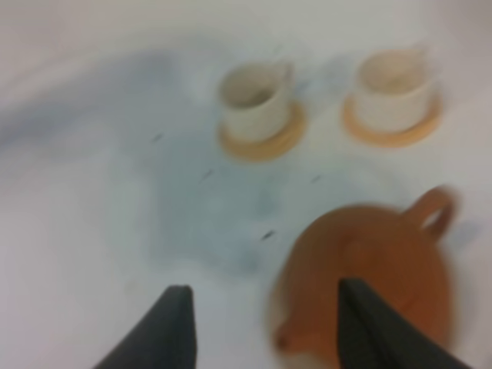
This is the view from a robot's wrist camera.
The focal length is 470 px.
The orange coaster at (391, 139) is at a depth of 14 inches.
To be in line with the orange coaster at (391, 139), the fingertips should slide 4 inches to the right.
